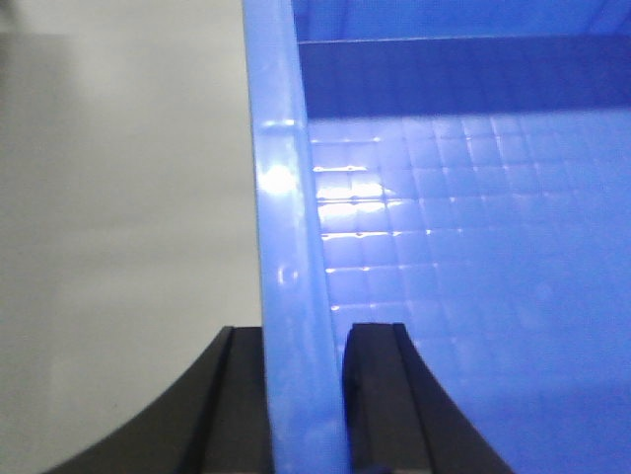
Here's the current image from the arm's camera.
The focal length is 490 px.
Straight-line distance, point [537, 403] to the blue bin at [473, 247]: 8 centimetres.
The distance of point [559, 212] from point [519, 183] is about 3 centimetres.
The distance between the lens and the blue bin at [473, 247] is 28 centimetres.
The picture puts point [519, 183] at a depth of 30 centimetres.
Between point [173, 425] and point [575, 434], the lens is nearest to point [173, 425].
